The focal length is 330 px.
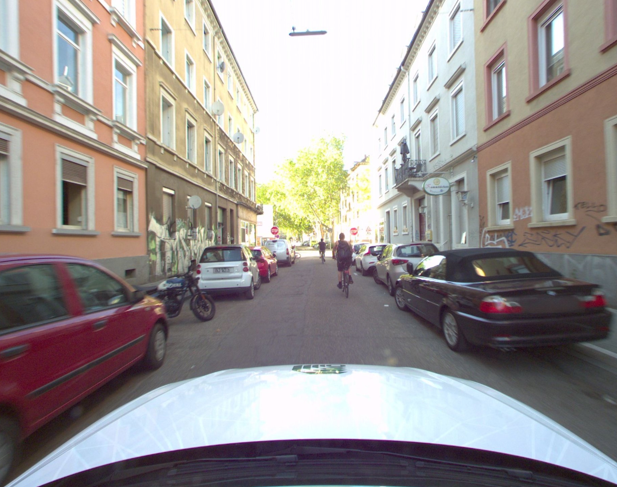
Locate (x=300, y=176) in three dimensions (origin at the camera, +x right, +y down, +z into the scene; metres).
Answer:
(-1.32, -11.97, 59.07)

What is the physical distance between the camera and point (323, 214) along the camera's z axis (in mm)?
71595

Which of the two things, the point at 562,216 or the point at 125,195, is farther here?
the point at 125,195

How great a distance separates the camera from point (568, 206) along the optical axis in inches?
288

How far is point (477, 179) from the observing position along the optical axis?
11425 mm

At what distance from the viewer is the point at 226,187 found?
2218cm

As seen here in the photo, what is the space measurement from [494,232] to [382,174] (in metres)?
18.5

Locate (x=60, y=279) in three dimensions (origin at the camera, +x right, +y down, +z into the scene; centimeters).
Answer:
(-202, 29, 272)

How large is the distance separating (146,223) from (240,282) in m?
5.32

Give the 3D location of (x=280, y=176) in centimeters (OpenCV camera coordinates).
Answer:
(-540, -1271, 6315)

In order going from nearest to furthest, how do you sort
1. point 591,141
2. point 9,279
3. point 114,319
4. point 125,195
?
point 9,279, point 114,319, point 591,141, point 125,195

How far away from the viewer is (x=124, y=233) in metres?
10.4

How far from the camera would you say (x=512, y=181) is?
368 inches

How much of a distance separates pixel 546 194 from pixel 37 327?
33.7 ft

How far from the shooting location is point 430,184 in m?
13.6

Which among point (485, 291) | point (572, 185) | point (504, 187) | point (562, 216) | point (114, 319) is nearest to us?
point (114, 319)

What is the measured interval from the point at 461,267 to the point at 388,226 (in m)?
23.2

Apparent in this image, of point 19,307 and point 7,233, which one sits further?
point 7,233

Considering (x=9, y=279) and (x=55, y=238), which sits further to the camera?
(x=55, y=238)

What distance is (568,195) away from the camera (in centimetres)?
727

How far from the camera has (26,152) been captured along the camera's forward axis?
712cm

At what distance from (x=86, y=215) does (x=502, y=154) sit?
1215 centimetres

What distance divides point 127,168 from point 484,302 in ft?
36.2
